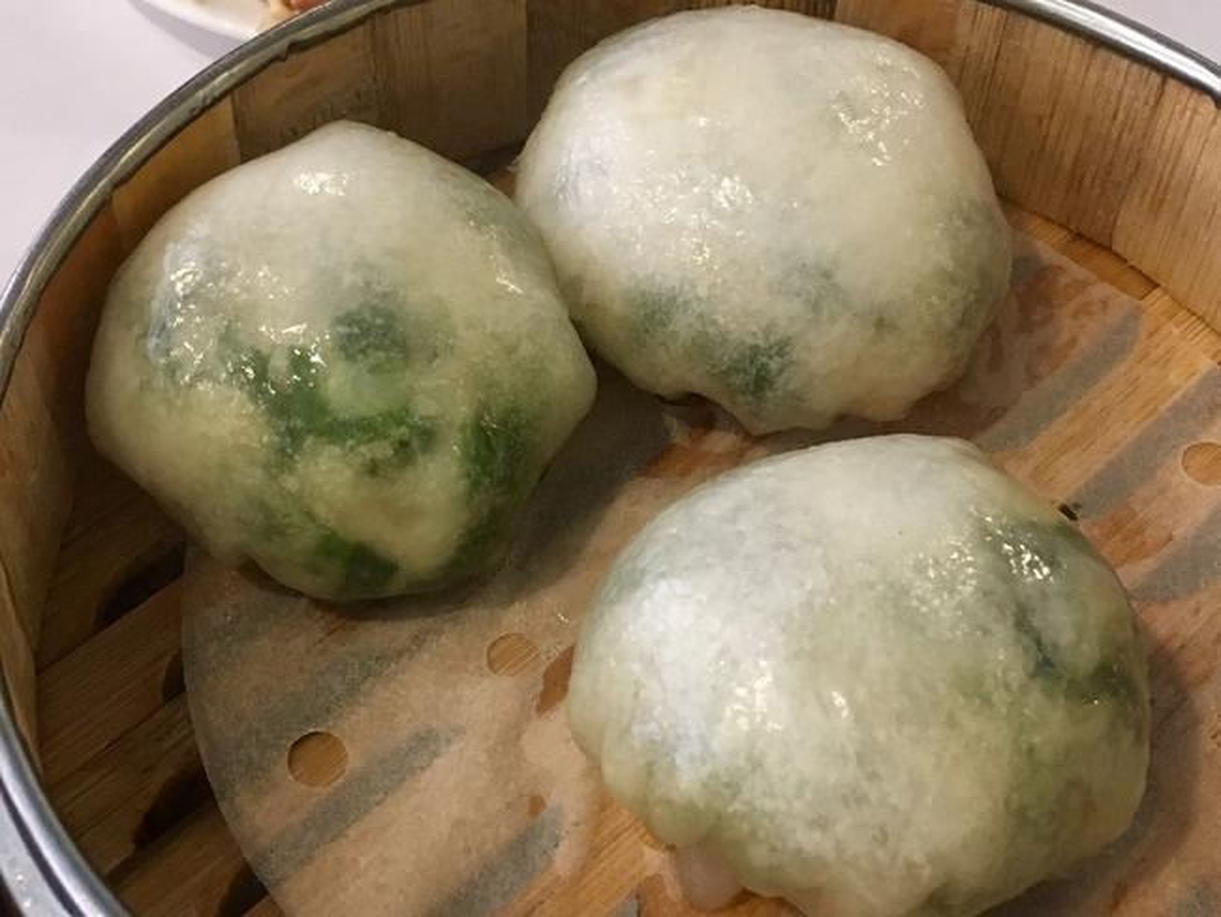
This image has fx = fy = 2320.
The range from the camera to the translucent dumpling wrapper at (340, 367) is 26.5 cm.
A grasp on the translucent dumpling wrapper at (340, 367) requires a jaw opening of about 5.8 cm.
